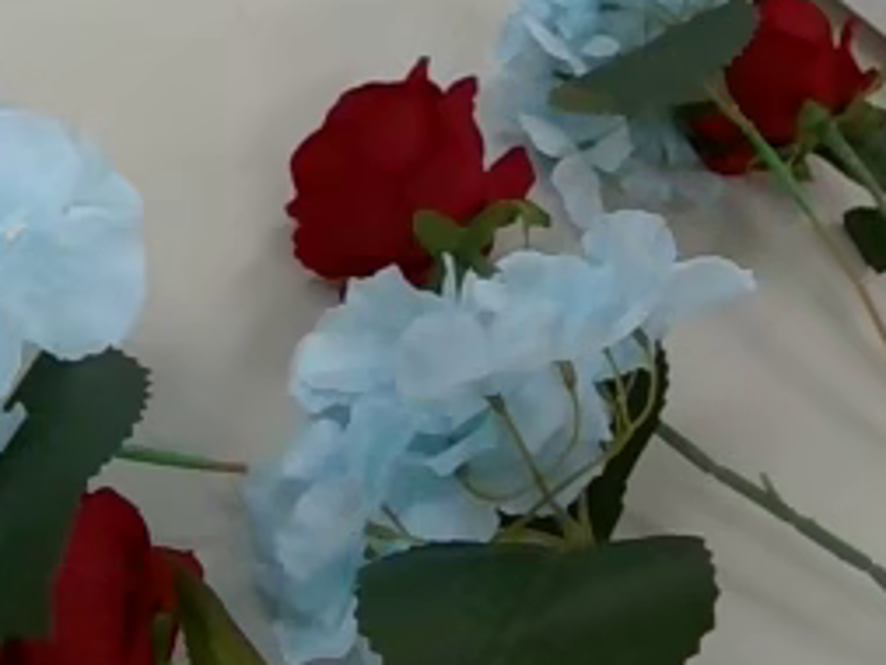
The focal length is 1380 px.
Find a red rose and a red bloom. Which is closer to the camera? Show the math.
Red rose: at (365, 176), depth ≈ 45.6 cm
Red bloom: at (789, 54), depth ≈ 58.4 cm
Compare the depths: 45.6 < 58.4
Closer: red rose
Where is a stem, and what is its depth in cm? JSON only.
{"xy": [831, 544], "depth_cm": 49.0}
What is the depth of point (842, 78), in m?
0.598
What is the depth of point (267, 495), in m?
0.404
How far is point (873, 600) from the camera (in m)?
0.505
